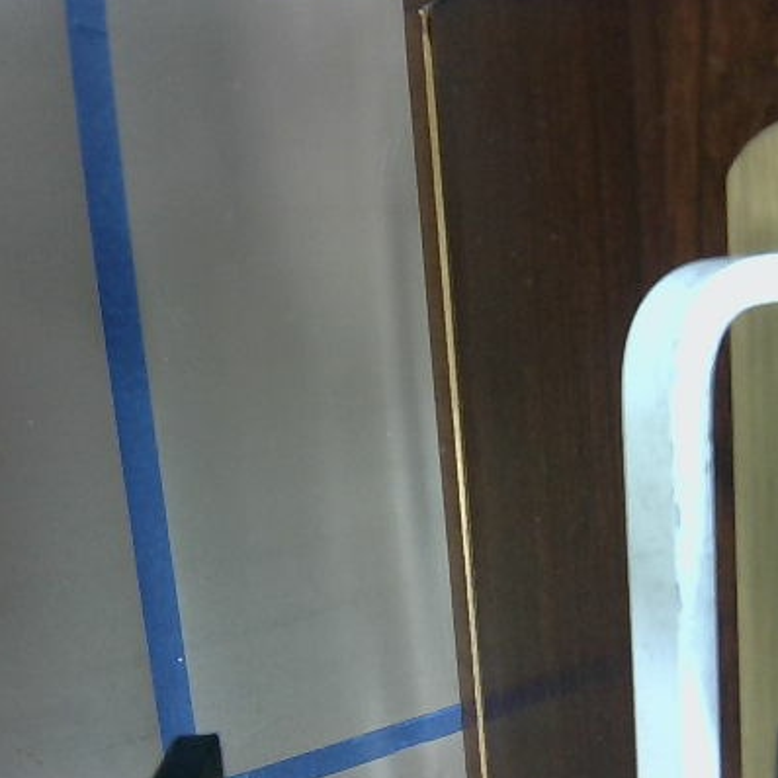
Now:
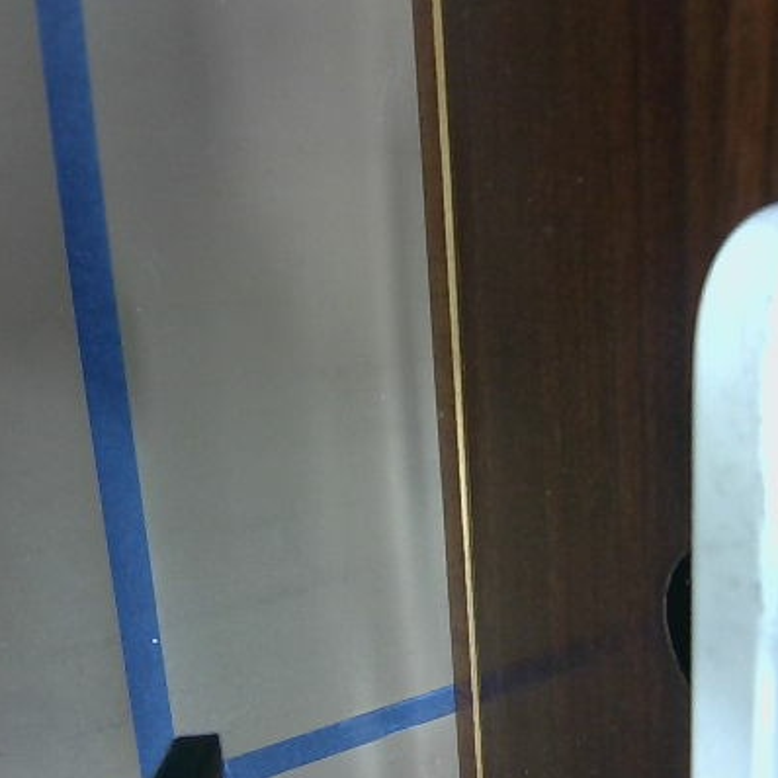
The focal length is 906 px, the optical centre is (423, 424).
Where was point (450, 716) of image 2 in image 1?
[457, 734]
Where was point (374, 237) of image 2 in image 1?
[378, 289]
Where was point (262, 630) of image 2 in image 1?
[279, 651]
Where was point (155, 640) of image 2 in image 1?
[180, 659]
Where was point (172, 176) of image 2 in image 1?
[195, 240]
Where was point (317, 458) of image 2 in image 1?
[328, 491]
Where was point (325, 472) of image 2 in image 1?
[335, 504]
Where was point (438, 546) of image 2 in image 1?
[443, 572]
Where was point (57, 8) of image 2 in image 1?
[93, 97]
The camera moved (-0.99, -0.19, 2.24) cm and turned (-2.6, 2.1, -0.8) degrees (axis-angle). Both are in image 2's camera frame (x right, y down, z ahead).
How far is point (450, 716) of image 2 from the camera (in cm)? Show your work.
In image 1: (457, 734)
Lens distortion: small
With the camera's turn undone = (457, 734) rotated by (2.6, -2.1, 0.8) degrees = (420, 689)
Shift in x = 420 - 450 = -30 px
Pixels from centre = 420 - 423 = -3 px
Depth = (focal length · move right - pixels from centre · move ahead) / shift = (906 · (-0.99) - (-3) · 2.24) / (-30) = (-896.94 - (-6.72)) / (-30) = -890.22 / (-30) = 29.7 cm
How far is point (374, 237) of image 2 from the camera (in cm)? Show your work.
In image 1: (378, 289)
Lens distortion: small
With the camera's turn undone = (378, 289) rotated by (2.6, -2.1, 0.8) degrees = (346, 245)
Shift in x = 346 - 374 = -28 px
Pixels from centre = 346 - 423 = -77 px
Depth = (focal length · move right - pixels from centre · move ahead) / shift = (906 · (-0.99) - (-77) · 2.24) / (-28) = (-896.94 - (-172.48)) / (-28) = -724.46 / (-28) = 25.9 cm
